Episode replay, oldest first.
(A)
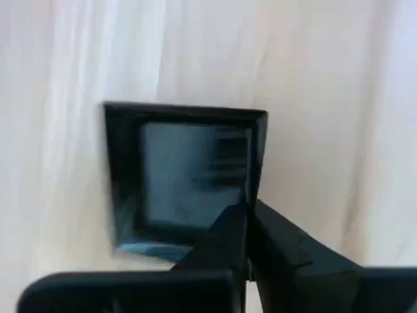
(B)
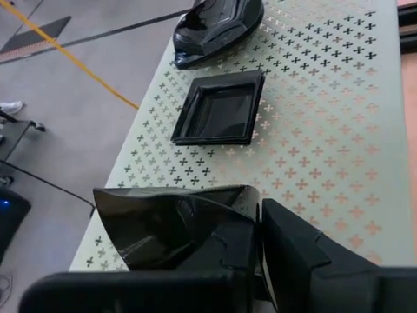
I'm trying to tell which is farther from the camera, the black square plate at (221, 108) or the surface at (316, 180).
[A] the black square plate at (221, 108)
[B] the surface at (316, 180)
[A] the black square plate at (221, 108)

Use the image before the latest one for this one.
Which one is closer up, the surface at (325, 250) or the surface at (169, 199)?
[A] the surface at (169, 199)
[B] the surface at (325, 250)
[B] the surface at (325, 250)

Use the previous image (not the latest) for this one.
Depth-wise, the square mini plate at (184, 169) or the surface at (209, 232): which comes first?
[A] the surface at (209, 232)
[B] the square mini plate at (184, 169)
[A] the surface at (209, 232)

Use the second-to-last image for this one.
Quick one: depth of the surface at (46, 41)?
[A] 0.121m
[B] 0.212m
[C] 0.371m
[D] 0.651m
[A] 0.121m

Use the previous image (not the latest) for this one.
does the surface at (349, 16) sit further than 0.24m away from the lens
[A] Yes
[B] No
[B] No

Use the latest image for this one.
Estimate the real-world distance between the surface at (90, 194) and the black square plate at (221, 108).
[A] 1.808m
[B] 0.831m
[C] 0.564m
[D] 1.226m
[A] 1.808m

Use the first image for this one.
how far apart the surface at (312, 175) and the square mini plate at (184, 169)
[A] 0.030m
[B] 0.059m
[B] 0.059m

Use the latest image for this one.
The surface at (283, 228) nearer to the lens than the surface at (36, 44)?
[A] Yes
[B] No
[A] Yes

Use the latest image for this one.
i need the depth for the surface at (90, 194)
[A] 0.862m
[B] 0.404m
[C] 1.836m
[C] 1.836m

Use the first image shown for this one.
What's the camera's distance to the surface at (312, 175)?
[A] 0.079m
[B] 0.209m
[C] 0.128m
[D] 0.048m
[C] 0.128m

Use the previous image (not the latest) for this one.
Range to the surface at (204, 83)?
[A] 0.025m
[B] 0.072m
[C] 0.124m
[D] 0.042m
[C] 0.124m

